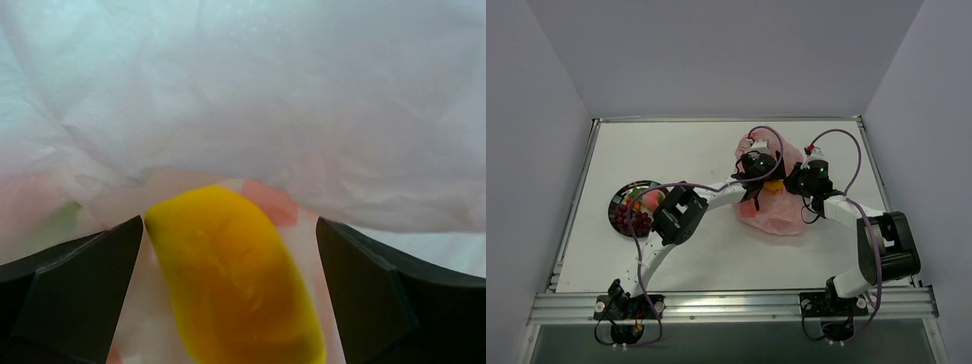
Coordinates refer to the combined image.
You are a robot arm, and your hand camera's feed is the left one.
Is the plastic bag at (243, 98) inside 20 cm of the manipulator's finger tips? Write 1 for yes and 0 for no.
1
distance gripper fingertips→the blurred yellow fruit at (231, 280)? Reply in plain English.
From the end effector fingertips to the blurred yellow fruit at (231, 280) it is 1.3 in.
